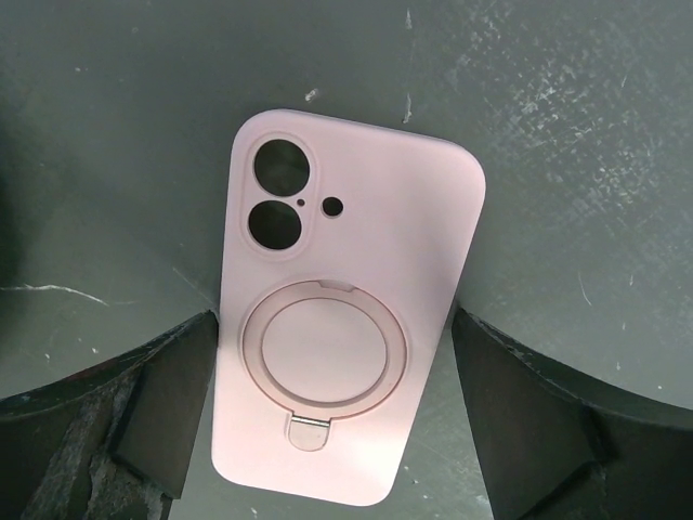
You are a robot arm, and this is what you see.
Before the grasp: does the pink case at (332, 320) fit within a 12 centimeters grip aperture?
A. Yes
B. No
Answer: A
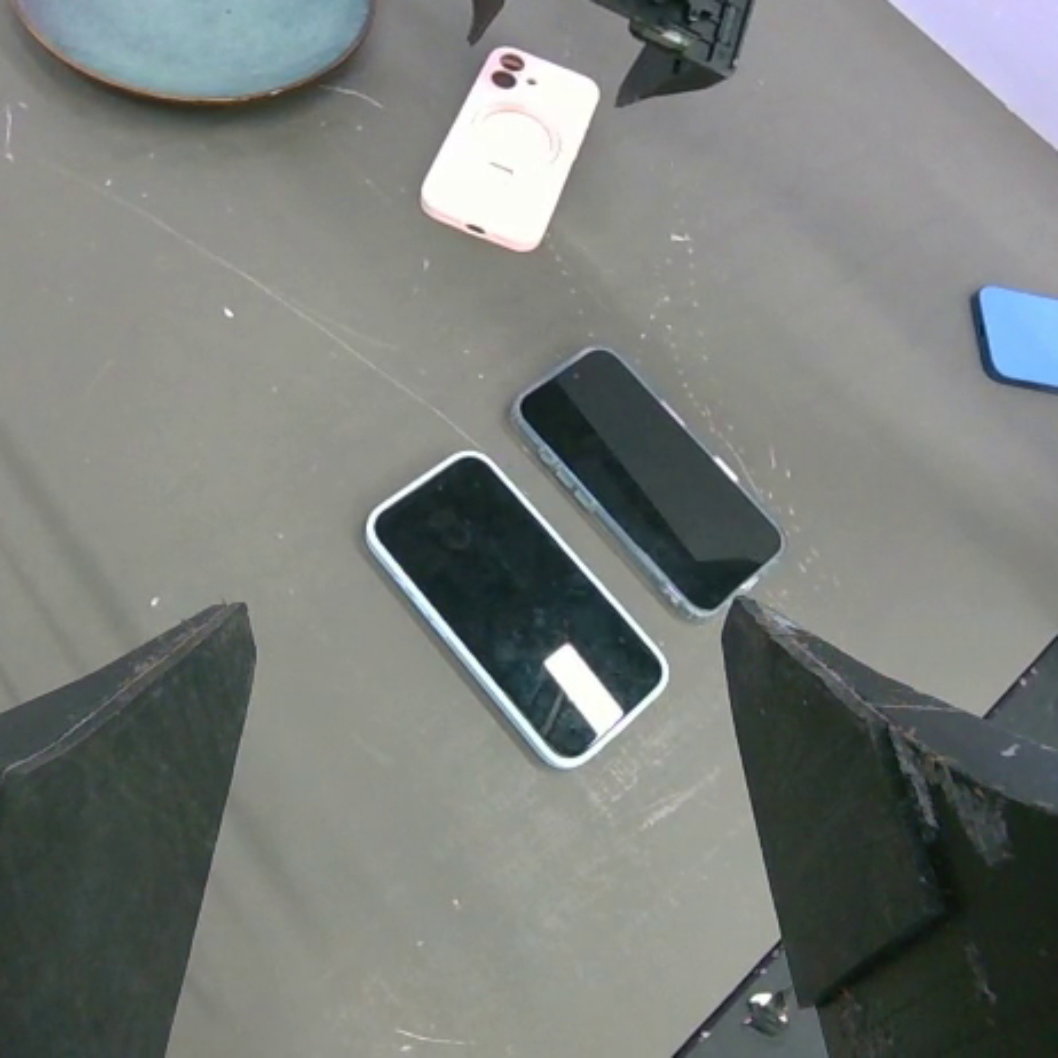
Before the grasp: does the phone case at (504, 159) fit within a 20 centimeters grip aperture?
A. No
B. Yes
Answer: B
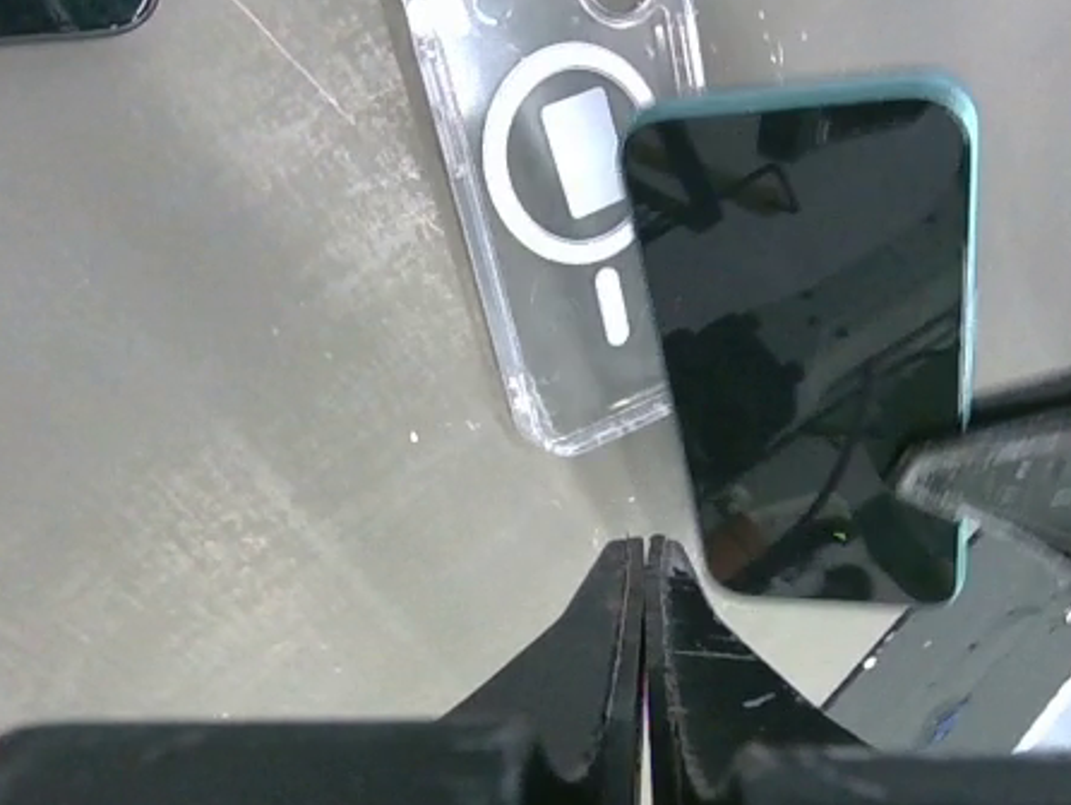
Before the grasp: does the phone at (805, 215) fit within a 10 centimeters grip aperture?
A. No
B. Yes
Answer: B
